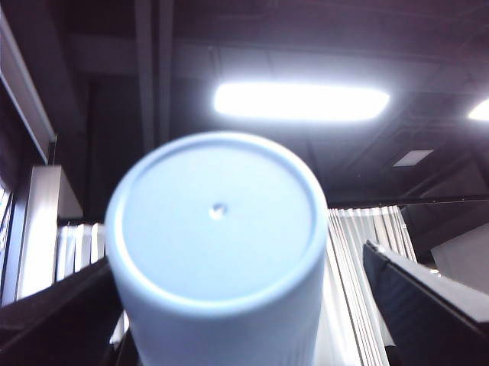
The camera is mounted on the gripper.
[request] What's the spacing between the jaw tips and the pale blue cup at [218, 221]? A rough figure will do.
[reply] From the end effector fingertips to the pale blue cup at [218, 221] it is 5 cm.
